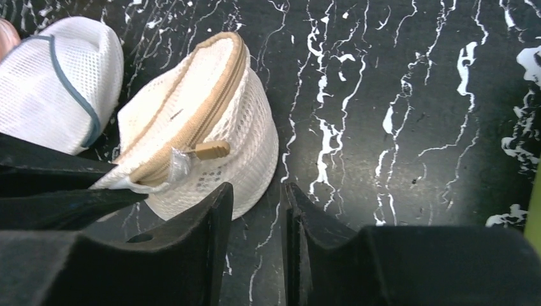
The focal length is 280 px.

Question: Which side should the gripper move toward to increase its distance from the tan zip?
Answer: right

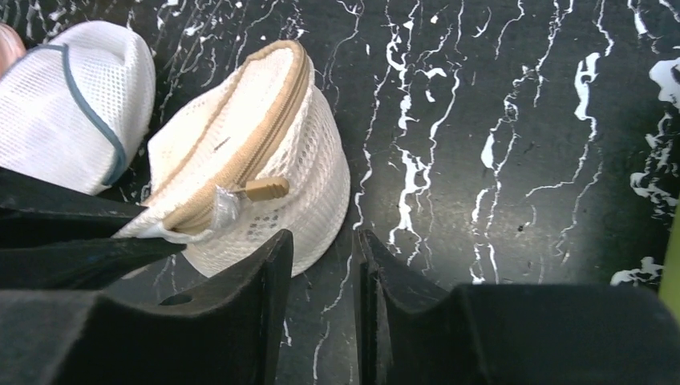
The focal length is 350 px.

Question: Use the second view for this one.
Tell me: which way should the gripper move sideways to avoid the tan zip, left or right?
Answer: right

